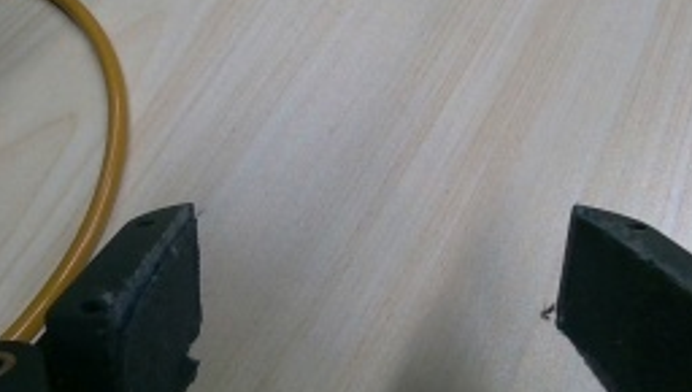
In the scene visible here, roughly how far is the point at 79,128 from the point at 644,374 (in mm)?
146

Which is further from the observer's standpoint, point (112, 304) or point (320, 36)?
point (320, 36)

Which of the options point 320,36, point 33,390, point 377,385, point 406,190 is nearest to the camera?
point 33,390

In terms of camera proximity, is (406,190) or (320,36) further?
(320,36)

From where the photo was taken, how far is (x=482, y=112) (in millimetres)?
160

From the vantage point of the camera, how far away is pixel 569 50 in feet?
0.56

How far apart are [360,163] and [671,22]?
0.10 metres

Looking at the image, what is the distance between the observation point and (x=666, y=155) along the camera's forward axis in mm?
154

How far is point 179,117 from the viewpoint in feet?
0.53

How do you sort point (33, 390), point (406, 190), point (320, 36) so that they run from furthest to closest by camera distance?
point (320, 36) → point (406, 190) → point (33, 390)

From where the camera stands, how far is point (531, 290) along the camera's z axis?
0.14 meters

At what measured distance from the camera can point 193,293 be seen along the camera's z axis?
0.10m

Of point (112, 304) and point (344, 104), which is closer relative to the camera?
point (112, 304)

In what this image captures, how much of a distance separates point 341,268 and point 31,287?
0.08 metres

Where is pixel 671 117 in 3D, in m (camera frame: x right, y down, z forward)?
(0.087, -0.021, 0.159)

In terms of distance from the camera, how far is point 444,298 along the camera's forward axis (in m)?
0.14

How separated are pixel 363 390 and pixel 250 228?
0.158ft

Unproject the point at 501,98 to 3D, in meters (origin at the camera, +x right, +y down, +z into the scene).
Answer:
(0.042, -0.027, 0.162)

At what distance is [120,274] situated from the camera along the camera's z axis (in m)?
0.07

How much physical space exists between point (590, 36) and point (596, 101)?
23 mm

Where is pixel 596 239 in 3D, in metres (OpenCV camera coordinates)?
(0.038, 0.007, 0.091)

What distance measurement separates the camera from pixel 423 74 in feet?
0.55

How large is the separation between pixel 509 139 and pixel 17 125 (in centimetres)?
13.5
